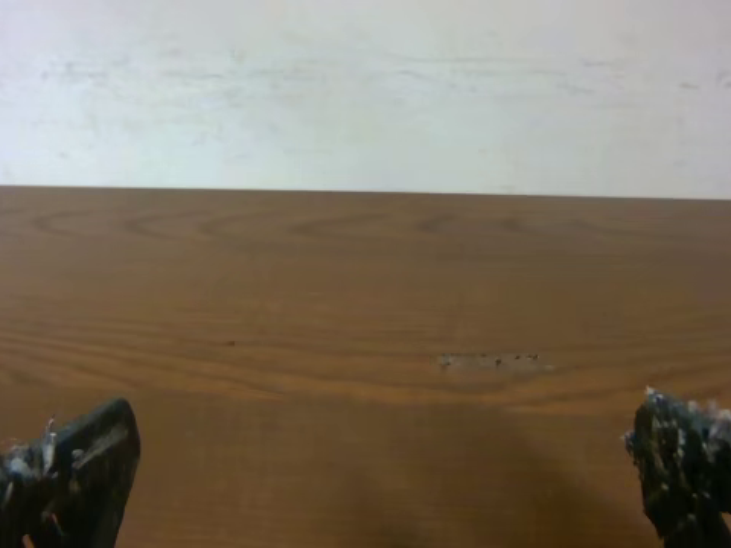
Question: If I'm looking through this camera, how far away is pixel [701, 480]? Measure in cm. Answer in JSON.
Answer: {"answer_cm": 7.5}

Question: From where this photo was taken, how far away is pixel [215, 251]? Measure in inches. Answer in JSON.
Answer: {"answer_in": 19.4}

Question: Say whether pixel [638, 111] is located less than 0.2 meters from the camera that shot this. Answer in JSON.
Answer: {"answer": false}

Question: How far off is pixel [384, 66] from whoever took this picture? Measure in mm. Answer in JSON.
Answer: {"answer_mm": 516}

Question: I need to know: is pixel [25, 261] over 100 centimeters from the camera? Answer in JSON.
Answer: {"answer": false}

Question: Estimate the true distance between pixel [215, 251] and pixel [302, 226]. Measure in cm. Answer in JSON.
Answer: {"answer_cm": 9.3}

